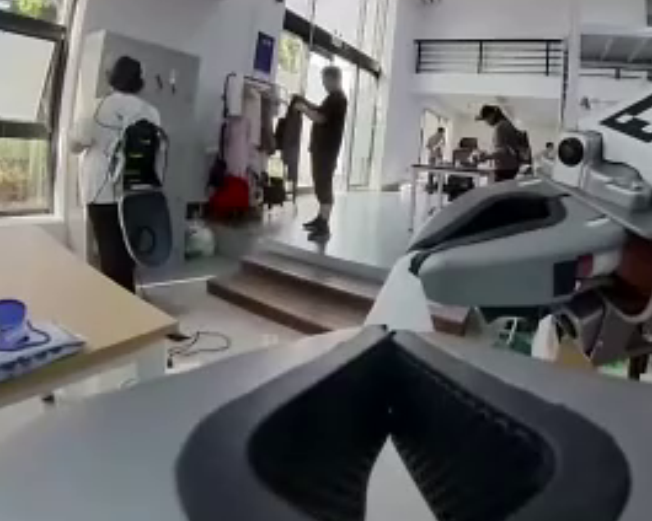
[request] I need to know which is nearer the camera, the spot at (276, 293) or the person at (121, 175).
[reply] The person at (121, 175)
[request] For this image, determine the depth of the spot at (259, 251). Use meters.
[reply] Around 3.67 m
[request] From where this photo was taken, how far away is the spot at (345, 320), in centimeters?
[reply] Around 262 cm
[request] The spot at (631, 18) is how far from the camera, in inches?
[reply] Around 165 in
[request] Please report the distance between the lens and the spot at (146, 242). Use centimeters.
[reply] Around 244 cm
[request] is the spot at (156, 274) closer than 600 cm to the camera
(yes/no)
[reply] Yes
